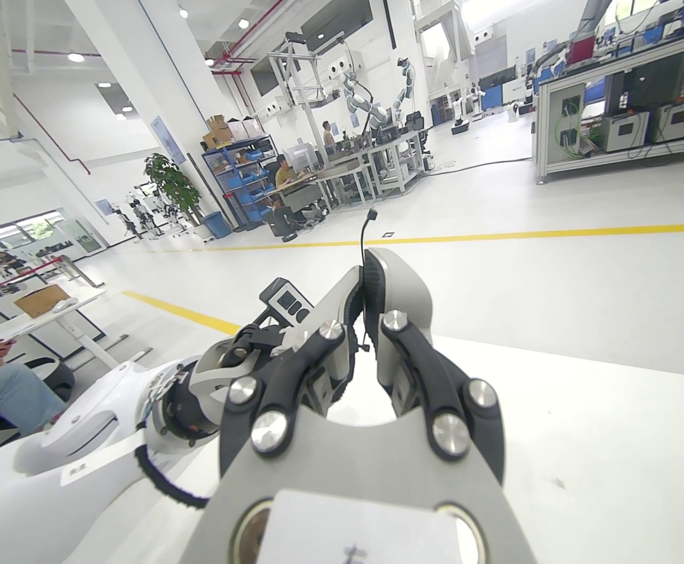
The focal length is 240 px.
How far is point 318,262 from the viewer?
2.654 meters

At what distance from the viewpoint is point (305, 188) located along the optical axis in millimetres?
4099

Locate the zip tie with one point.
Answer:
[363, 236]

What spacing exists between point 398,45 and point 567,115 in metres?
4.752

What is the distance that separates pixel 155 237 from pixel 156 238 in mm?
36

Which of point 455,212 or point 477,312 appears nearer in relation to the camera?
point 477,312

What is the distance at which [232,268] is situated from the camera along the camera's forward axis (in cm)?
335.2

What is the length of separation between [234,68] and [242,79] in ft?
0.910

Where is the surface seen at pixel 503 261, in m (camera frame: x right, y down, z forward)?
(1.021, -0.017, 1.719)

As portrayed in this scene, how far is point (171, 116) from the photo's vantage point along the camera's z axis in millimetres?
4003

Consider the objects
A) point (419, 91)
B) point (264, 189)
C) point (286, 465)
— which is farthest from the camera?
point (419, 91)

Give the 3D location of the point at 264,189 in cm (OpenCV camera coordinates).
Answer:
(-193.4, -145.7, 466.7)

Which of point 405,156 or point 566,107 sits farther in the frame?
point 405,156

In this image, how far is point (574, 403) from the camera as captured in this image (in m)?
0.328

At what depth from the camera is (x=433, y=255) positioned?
2079mm

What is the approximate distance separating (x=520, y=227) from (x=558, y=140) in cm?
113.7

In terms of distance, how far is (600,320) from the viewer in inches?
44.56

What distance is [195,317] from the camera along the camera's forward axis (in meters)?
2.419
